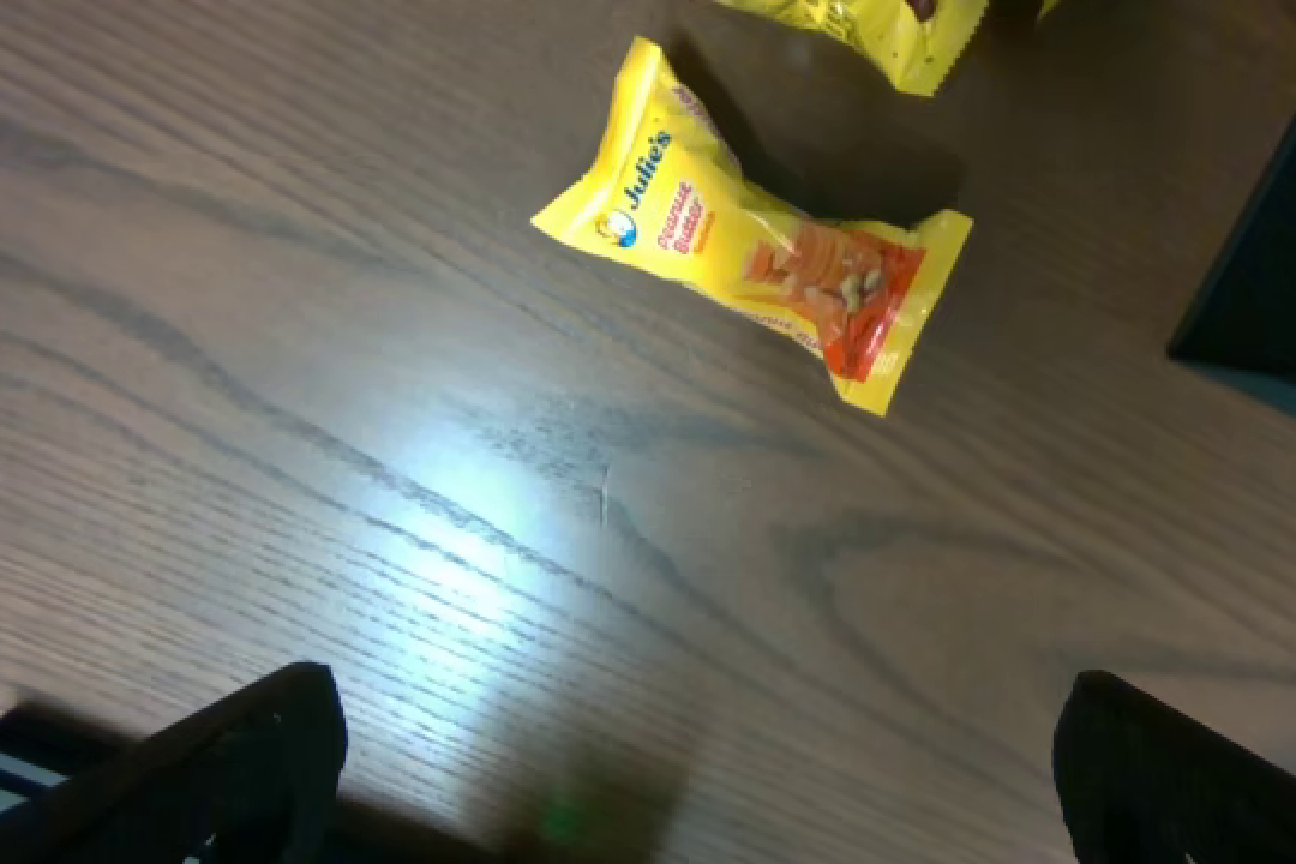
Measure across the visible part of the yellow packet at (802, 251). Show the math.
True size: about 10.9 cm
Edge pixels: (604, 141), (925, 319)
Size in pixels = sqrt((925 - 604)^2 + (319 - 141)^2) = 367 px
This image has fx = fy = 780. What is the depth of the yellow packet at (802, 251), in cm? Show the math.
Depth = focal length * true size / size in pixels = 780 * 10.9 / 367 = 23.2 cm
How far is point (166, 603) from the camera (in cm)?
27.2
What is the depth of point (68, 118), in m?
0.244
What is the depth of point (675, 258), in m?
0.229
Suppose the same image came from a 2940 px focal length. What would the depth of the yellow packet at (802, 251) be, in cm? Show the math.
Depth = focal length * true size / size in pixels = 2940 * 10.9 / 367 = 87.3 cm
